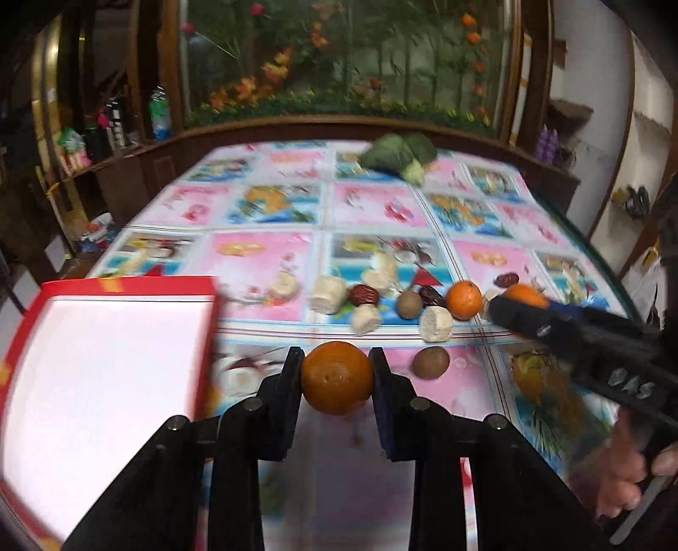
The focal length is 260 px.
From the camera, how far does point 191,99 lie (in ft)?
3.151

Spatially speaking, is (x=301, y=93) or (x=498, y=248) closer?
(x=498, y=248)

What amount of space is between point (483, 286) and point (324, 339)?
0.172m

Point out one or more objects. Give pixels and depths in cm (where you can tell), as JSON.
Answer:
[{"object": "green leafy vegetable", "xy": [398, 154], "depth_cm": 39.9}, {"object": "tablecloth", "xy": [381, 204], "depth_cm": 35.3}, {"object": "orange", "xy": [336, 378], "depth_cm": 9.7}, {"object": "red box", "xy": [106, 390]}]

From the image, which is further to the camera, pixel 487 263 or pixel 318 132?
pixel 318 132

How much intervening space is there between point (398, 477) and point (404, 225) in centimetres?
27.4

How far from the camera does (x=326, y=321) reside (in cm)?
20.6

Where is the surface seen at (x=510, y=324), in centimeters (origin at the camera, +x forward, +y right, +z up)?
(12.4, 9.9, -2.1)

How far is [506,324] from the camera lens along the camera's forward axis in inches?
4.99

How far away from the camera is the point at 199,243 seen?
278mm

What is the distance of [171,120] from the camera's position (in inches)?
37.54

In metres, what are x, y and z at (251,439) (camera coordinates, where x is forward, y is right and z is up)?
(0.064, -0.025, -0.044)

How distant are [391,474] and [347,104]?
54.18 inches

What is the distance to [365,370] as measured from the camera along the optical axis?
10.3 cm

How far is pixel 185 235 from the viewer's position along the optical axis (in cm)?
28.9

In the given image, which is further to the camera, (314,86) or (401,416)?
(314,86)

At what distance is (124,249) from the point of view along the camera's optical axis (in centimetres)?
25.6

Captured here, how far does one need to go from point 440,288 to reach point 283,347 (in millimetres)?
153
